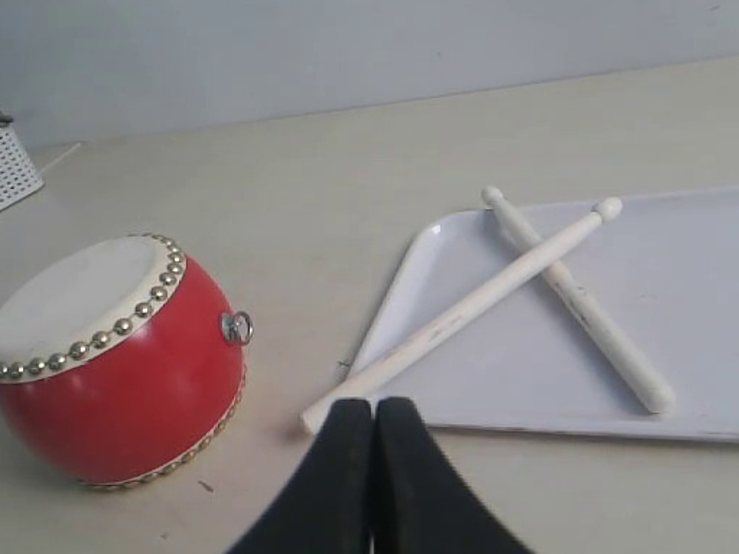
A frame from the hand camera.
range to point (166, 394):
0.387 m.
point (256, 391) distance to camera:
0.454 m.
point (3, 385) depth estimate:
0.377 m.
